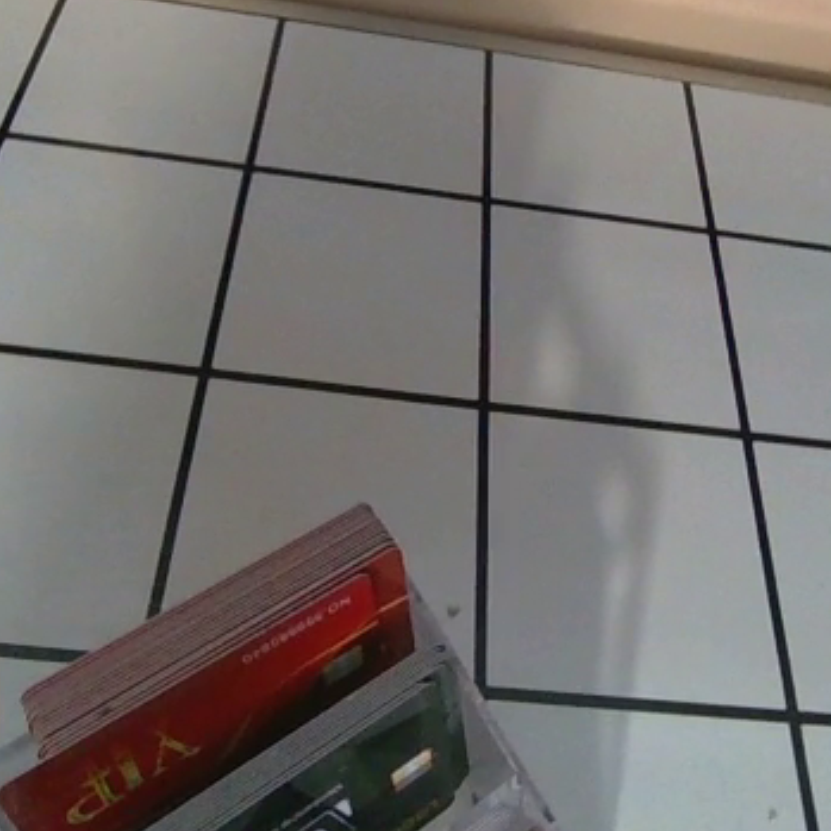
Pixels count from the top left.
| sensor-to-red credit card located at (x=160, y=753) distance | 199 millimeters |
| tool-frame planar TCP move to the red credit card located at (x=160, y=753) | 61 millimeters to the left; 98 millimeters down |
